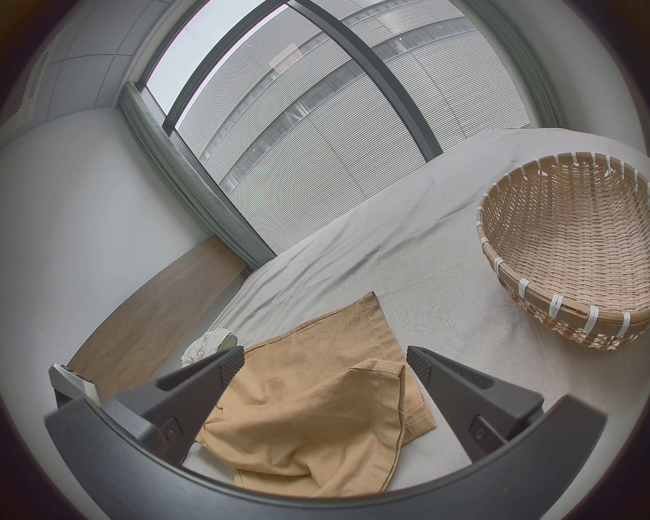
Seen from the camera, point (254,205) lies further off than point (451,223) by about 101.7 centimetres.
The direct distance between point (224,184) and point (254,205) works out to 32.5 centimetres.
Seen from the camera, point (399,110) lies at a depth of 80.1 centimetres.
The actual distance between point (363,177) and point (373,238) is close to 77.4 centimetres.
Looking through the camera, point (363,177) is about 109.0 centimetres away.
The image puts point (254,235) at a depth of 134.1 centimetres.
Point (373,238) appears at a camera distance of 50.1 centimetres.
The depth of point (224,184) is 127.5 centimetres.
